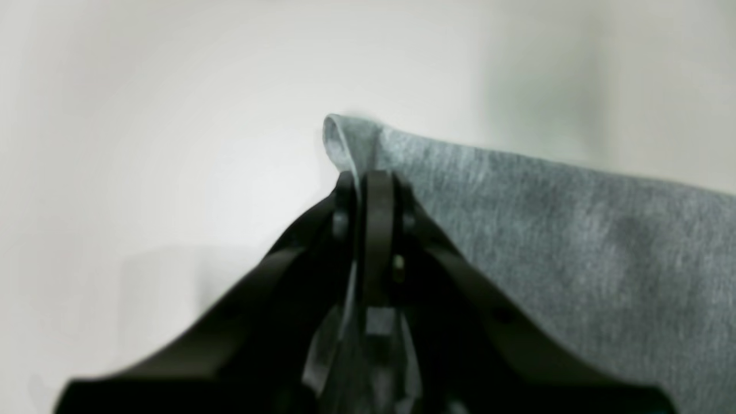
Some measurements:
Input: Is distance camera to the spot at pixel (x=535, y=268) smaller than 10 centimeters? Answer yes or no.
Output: No.
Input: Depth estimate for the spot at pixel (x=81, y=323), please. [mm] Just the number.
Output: 116
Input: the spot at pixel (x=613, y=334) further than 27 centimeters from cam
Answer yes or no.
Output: No.
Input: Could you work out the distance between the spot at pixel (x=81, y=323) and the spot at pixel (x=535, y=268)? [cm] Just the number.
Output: 17.9
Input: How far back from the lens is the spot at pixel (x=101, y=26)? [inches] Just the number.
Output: 5.4
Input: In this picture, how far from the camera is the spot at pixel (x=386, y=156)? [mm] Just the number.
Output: 135
